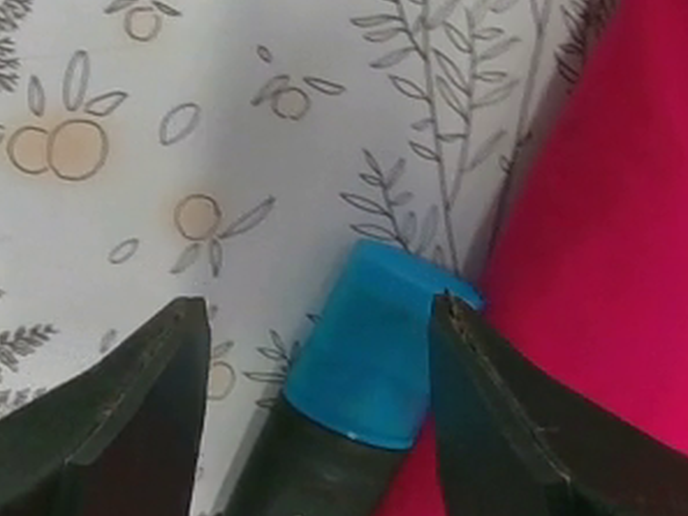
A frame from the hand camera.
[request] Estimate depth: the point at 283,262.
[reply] 16.9 centimeters.
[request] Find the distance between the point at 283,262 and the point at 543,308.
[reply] 4.7 centimeters.
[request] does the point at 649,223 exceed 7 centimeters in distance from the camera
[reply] Yep.
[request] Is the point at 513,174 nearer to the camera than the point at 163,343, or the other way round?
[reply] The point at 163,343.
